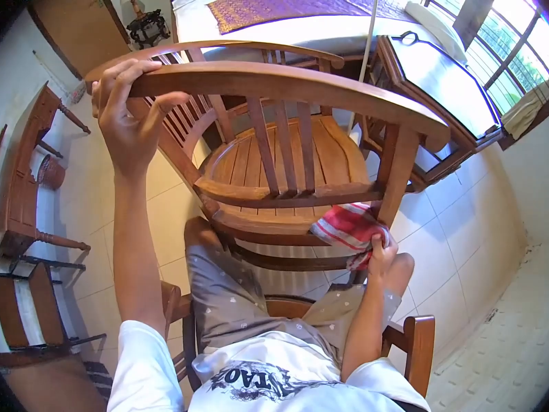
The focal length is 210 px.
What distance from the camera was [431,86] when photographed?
689 millimetres

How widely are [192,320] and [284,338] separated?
231 millimetres

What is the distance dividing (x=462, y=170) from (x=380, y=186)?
1.207 meters

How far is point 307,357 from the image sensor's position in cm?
35.3

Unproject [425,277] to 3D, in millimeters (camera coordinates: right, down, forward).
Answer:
(797, 377, 855)

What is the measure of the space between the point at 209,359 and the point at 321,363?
0.241m

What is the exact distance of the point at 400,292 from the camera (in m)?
0.425

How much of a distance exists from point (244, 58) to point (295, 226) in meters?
0.554

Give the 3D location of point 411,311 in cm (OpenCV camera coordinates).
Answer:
(69.4, 53.4, 80.7)

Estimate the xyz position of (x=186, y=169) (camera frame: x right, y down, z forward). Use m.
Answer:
(-0.175, -0.073, 0.388)

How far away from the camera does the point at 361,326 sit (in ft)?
1.212

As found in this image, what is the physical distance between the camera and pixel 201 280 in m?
0.452

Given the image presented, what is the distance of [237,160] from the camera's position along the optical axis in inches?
24.88

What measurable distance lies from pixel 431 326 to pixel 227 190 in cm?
49.5

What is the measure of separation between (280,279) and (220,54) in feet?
3.101

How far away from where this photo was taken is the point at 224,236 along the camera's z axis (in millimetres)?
593

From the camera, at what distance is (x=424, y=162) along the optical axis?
25.87 inches

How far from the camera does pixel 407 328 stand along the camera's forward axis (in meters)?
0.314
